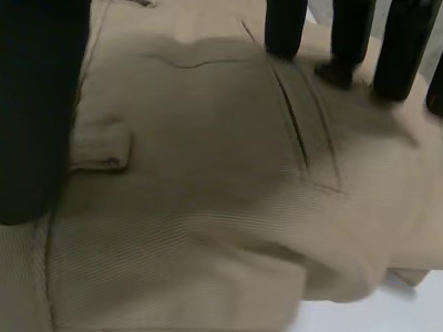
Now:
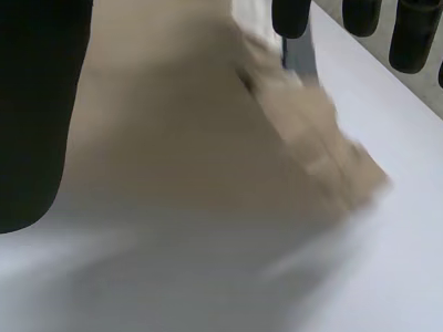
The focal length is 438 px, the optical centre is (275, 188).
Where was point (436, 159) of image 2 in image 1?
[428, 317]
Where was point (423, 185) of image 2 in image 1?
out of view
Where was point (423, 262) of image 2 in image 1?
out of view
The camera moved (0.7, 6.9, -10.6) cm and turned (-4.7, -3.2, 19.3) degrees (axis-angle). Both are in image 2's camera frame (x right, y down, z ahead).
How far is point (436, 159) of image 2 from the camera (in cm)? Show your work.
Same point in image 1: (428, 317)
Lens distortion: small
Corrected for the turn = (428, 317) rotated by (4.7, 3.2, -19.3) degrees = (482, 220)
Shift in y = 220 - 159 = 61 px
Pixels from centre = 220 - 188 = 32 px
Depth = (focal length × move down - pixels from centre × move ahead) / shift = (438 × 6.9 - 32 × (-10.6)) / 61 = (3022.2 - (-339.2)) / 61 = 3361.4 / 61 = 55.1 cm
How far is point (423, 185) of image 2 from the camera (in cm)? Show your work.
Same point in image 1: out of view, so can't triangulate
Depth by eye ≈ 49.0 cm
